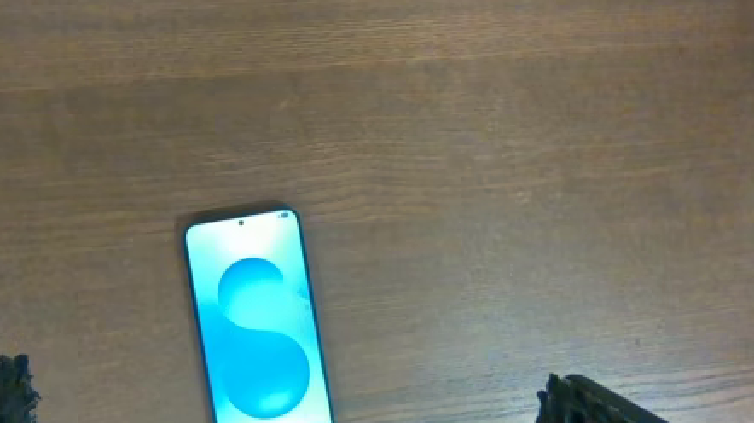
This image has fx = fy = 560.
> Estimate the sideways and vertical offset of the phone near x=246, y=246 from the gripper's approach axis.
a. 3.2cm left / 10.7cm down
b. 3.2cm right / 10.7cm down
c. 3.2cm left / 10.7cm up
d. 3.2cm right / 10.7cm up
a. 3.2cm left / 10.7cm down
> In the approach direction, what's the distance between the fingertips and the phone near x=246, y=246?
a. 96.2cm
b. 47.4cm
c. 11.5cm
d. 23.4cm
d. 23.4cm
